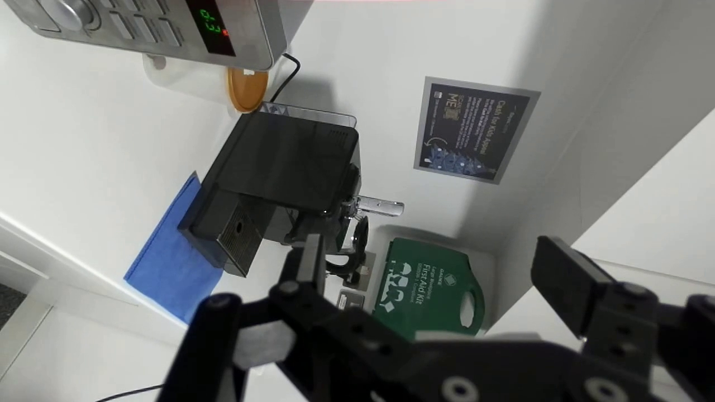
I'd like the distance from the camera to the control strip at (145, 27). Tell me briefly.
Approximately 31.2 cm.
From where the camera sits, does the spot at (370, 185) lie nearer than the spot at (430, 59)? Yes or no?
no
Need the farther of the spot at (322, 149) and the spot at (562, 276) from the camera. Tell me briefly.
The spot at (322, 149), by depth.
The spot at (322, 149) is how far from the control strip at (145, 27)? Tell me briefly.
42.3 cm or so.
